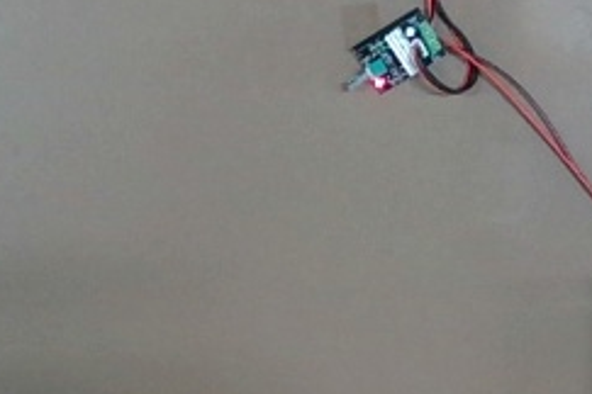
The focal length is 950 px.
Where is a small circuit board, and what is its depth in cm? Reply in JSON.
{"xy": [400, 47], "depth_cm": 59.6}
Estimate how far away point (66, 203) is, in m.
0.61
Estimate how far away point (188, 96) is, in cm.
60.8
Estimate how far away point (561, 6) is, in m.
0.60
